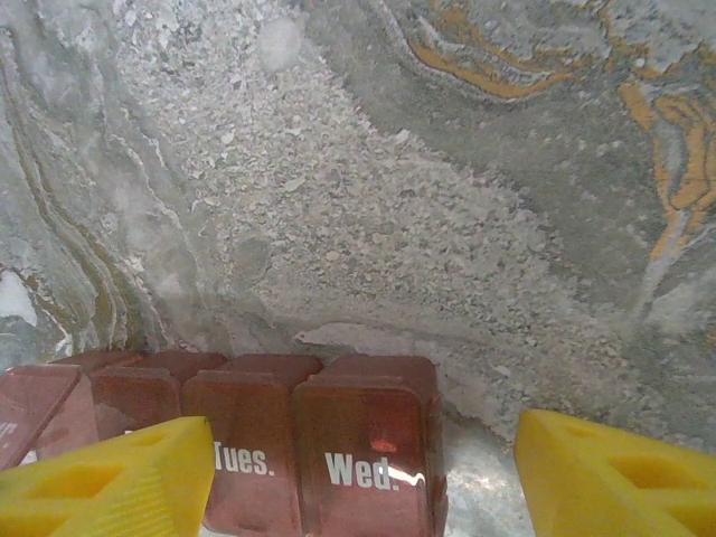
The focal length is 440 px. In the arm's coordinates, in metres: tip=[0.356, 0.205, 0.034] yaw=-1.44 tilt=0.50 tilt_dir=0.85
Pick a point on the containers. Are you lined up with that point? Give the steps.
Containers: at (364, 425)
Going straight down, the gripper lands at: (364, 434)
Error right in the image ≈ 0.003 m
Error up in the image ≈ 0.005 m
Image right, in the arm's axes = (cos(yaw), sin(yaw)) = (cos(-1.44), sin(-1.44)) = (0.130, -0.991)
Image up, in the arm's axes = (-sin(yaw), cos(yaw)) = (0.991, 0.130)
Move = error right · image right + error up · image up = 0.003 · (0.130, -0.991) + 0.005 · (0.991, 0.130) = (0.005, -0.002) m
Target = tip + move = (0.356, 0.205) + (0.005, -0.002) = (0.361, 0.203) m
Length of the move = √(0.005² + (-0.002)²) = 0.005 m
Lined up (within 0.02 m)? 0.005 < 0.02, so yes
